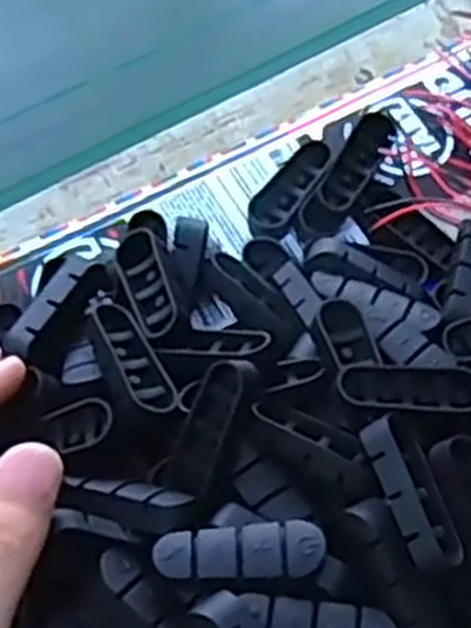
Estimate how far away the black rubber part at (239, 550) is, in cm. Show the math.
Edge pixels: (152, 554), (326, 548)
Real size ≈ 5.0 cm
Apparent size = √((326 - 152)² + (554 - 548)²) = 174 px
Focal length ≈ 950 px
Distance = focal length · real size / apparent size = 950 · 5.0 / 174 = 27.3 cm
